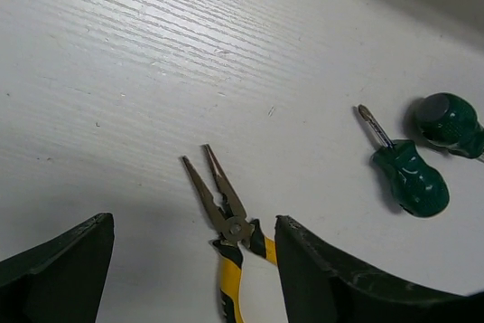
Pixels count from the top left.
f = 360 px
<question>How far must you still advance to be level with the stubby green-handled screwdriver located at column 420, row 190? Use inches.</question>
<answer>2.8 in</answer>
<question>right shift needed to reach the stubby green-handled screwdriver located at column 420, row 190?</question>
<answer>yes</answer>
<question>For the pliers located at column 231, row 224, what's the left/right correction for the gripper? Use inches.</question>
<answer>right: 0.9 in</answer>
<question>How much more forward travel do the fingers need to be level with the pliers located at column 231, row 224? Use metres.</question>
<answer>0.047 m</answer>
